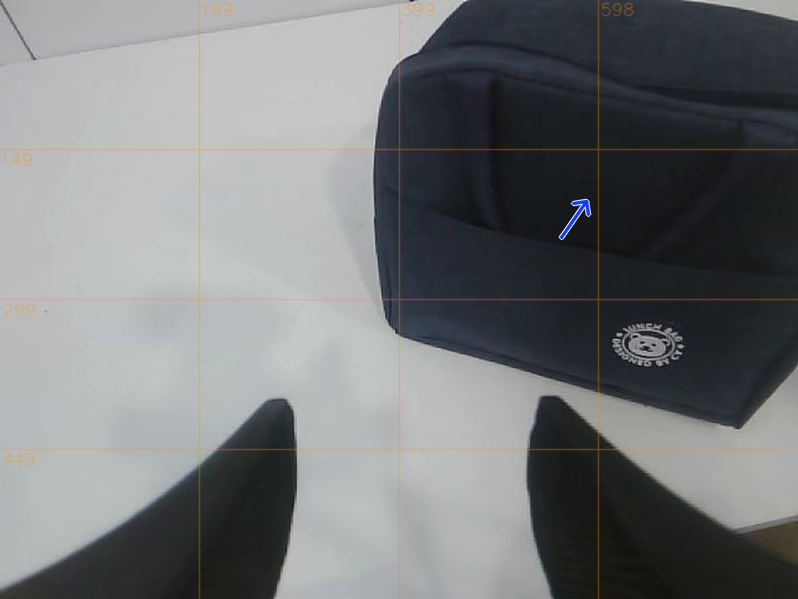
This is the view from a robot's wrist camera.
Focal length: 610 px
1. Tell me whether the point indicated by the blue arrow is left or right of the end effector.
right
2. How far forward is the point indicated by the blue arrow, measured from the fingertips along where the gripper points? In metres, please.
about 0.167 m
